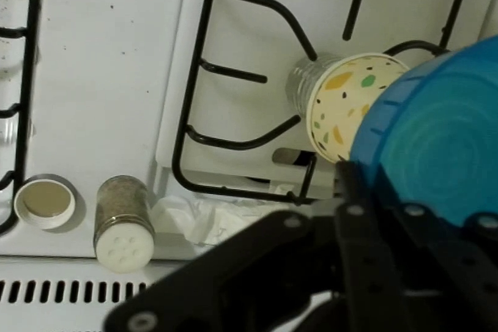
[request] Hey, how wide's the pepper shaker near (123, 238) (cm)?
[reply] My estimate is 3.9 centimetres.
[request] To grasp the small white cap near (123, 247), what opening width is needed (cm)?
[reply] Something like 3.9 centimetres.
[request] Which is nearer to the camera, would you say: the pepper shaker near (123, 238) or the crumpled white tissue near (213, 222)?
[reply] Should be the pepper shaker.
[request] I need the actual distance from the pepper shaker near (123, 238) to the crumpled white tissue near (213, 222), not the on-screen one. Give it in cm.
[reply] 12.5 centimetres or so.
